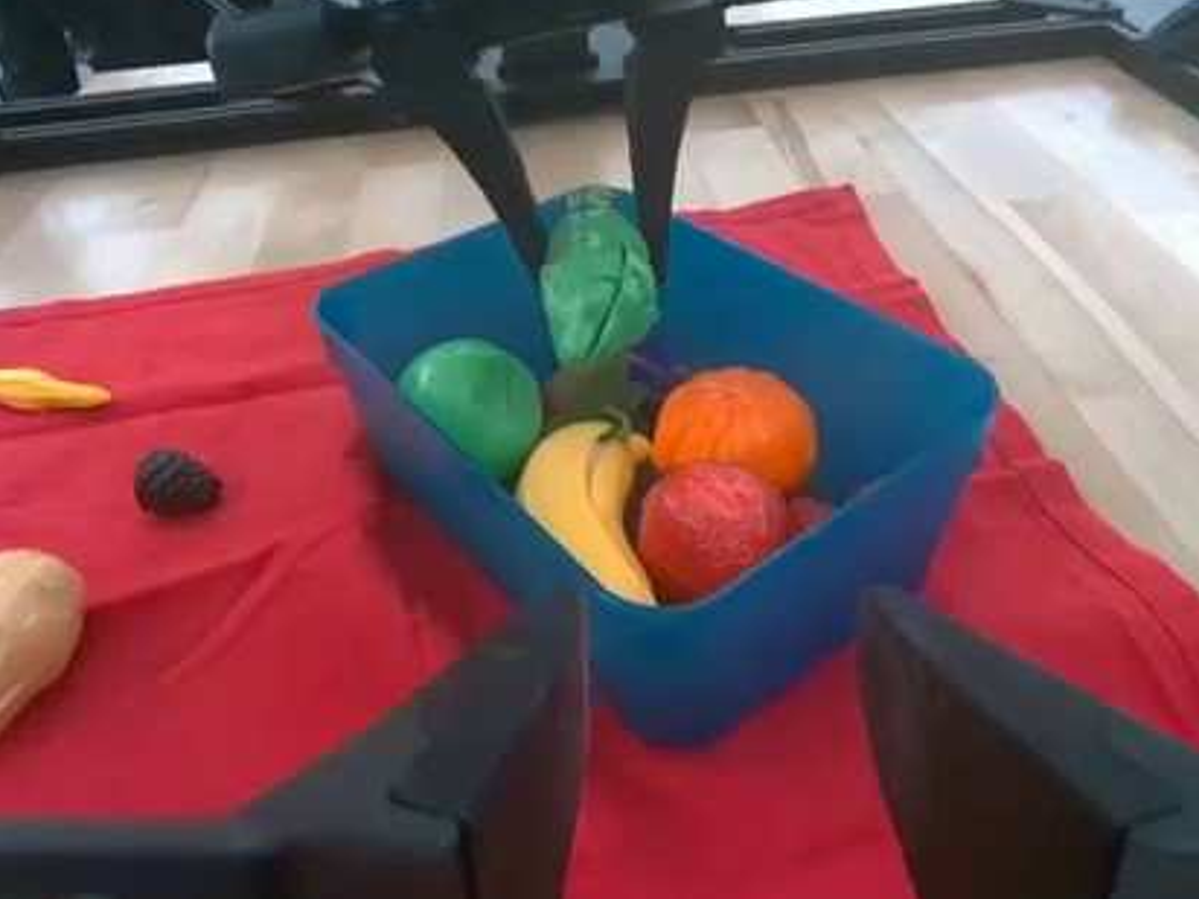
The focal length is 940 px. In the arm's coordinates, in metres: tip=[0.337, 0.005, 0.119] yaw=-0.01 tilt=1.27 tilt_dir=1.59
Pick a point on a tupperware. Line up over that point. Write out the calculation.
Tupperware: at (880, 487)
Spot straight below the gripper: below the image
Gap right in the image ≈ 0.042 m
Gap up in the image ≈ 0.101 m
Image right, in the arm's axes = (cos(yaw), sin(yaw)) = (cos(-0.01), sin(-0.01)) = (1.000, -0.010)
Image up, in the arm's axes = (-sin(yaw), cos(yaw)) = (0.010, 1.000)
Move = gap right × image right + gap up × image up = 0.042 × (1.000, -0.010) + 0.101 × (0.010, 1.000) = (0.043, 0.101) m
Target = tip + move = (0.337, 0.005) + (0.043, 0.101) = (0.380, 0.106) m
Length of the move = √(0.043² + 0.101²) = 0.110 m
Lined up before moving (within 0.02 m)? 0.110 ≥ 0.02, so no
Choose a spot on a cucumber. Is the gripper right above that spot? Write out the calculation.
Cucumber: at (595, 277)
Spot straight below the gripper: below the image
Gap right in the image ≈ -0.028 m
Gap up in the image ≈ 0.176 m
Image right, in the arm's axes = (cos(yaw), sin(yaw)) = (cos(-0.01), sin(-0.01)) = (1.000, -0.010)
Image up, in the arm's axes = (-sin(yaw), cos(yaw)) = (0.010, 1.000)
Move = gap right × image right + gap up × image up = -0.028 × (1.000, -0.010) + 0.176 × (0.010, 1.000) = (-0.026, 0.176) m
Target = tip + move = (0.337, 0.005) + (-0.026, 0.176) = (0.311, 0.181) m
Length of the move = √((-0.026)² + 0.176²) = 0.178 m
Lined up (within 0.02 m)? 0.178 ≥ 0.02, so no
